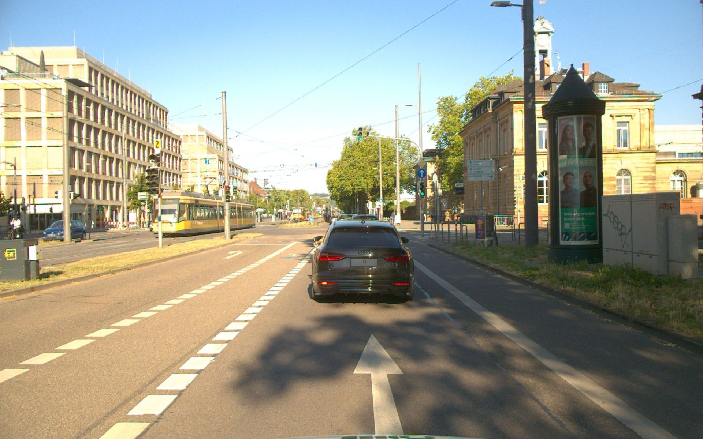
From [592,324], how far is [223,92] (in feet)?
102

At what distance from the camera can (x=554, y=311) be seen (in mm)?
9404

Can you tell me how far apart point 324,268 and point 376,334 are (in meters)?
2.38

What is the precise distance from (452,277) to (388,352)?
805 centimetres

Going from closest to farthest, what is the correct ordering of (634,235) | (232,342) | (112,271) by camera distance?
(232,342) < (634,235) < (112,271)

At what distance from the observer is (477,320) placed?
8.69m

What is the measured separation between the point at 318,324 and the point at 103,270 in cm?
880

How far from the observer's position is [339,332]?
303 inches

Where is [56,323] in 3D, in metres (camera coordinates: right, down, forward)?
(-4.20, 1.44, 8.24)

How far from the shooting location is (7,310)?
30.8ft

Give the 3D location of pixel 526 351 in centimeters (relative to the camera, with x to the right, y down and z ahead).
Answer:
(195, 149, 683)

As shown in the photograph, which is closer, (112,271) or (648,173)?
(112,271)

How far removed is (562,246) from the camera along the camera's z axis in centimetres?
1643

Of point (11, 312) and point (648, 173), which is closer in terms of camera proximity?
point (11, 312)

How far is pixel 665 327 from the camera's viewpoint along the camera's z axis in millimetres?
7643

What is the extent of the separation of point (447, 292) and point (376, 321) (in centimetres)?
350

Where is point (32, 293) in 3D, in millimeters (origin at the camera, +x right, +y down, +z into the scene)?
(-6246, 1419, 11376)

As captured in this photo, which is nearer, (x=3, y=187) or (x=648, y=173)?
(x=648, y=173)

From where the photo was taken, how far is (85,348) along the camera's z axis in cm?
673

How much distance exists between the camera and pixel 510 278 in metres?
13.9

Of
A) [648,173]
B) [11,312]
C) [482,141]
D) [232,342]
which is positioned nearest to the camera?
[232,342]

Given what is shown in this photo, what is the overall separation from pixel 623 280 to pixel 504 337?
5.18 m

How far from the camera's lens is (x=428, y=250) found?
23.8 metres
